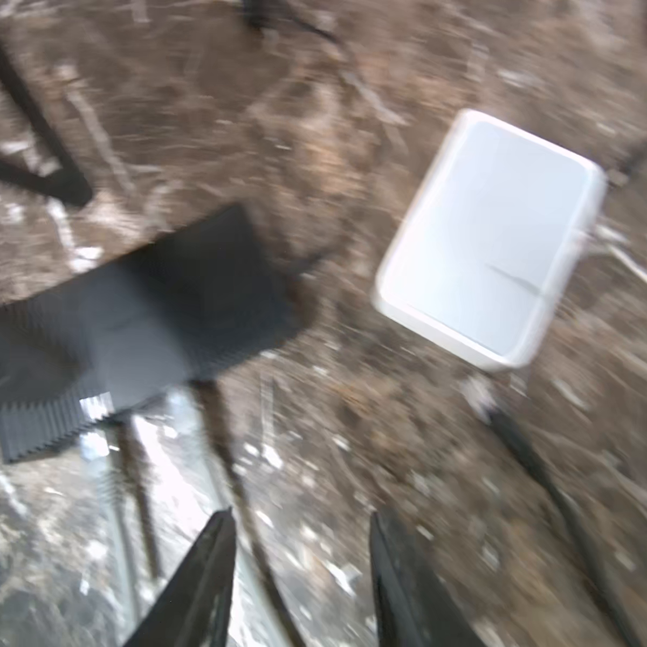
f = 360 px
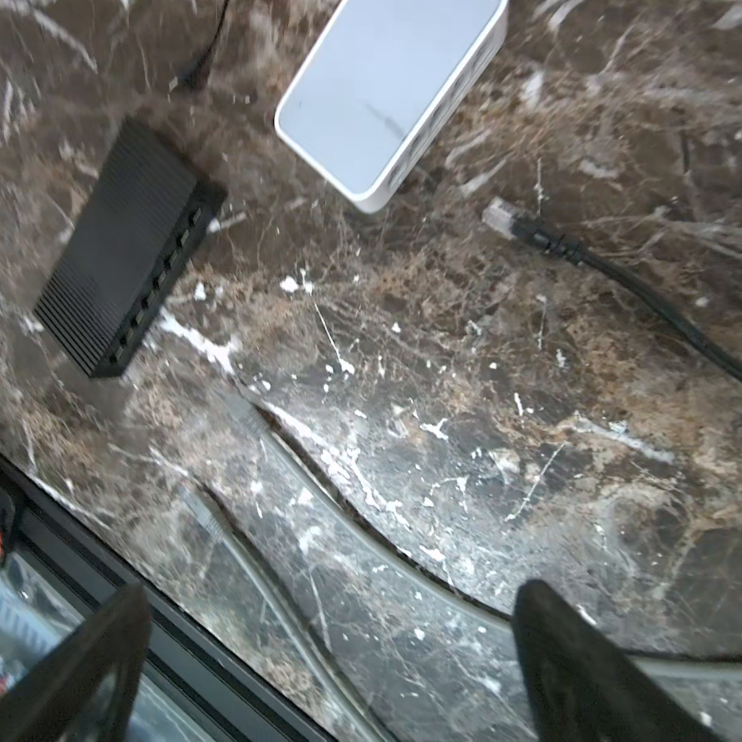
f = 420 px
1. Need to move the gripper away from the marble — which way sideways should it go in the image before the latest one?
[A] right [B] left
[A] right
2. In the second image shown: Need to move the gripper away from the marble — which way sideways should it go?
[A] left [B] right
[A] left
